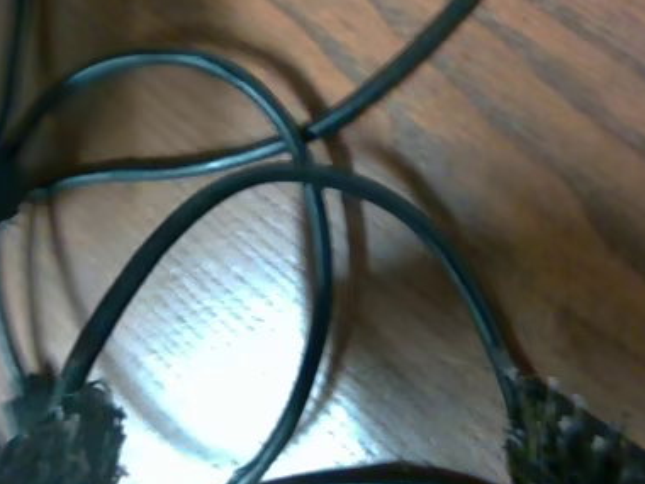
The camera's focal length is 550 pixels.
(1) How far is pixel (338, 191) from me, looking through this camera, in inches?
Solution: Roughly 5.3 in.
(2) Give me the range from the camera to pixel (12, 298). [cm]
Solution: Roughly 16.6 cm.
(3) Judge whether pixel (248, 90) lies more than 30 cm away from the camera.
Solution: No.
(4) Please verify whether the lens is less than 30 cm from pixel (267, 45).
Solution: Yes.
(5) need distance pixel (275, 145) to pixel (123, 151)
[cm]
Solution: Roughly 4.7 cm.
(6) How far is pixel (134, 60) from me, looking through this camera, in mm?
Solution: Roughly 148 mm.
